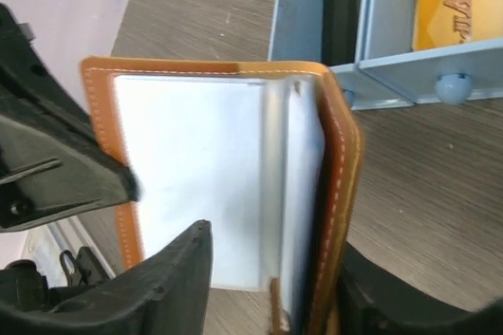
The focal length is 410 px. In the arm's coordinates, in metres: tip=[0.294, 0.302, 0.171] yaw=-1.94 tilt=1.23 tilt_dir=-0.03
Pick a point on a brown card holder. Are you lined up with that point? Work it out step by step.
Brown card holder: pixel (343, 160)
Spot straight below the gripper: (429, 251)
Offset right in the image ~ 0.054 m (as if seen from straight overhead; perspective puts the point's pixel left of the landing spot)
Offset up in the image ~ 0.010 m
Image right, in the arm's axes = (cos(yaw), sin(yaw)) = (cos(-1.94), sin(-1.94)) = (-0.361, -0.933)
Image up, in the arm's axes = (-sin(yaw), cos(yaw)) = (0.933, -0.361)
Move = offset right * image right + offset up * image up = 0.054 * (-0.361, -0.933) + 0.010 * (0.933, -0.361) = (-0.010, -0.054) m
New position = tip + move = (0.294, 0.302) + (-0.010, -0.054) = (0.284, 0.248) m
Length of the move = sqrt((-0.010)**2 + (-0.054)**2) = 0.055 m
Lined up (within 0.02 m)? 0.055 >= 0.02, so no
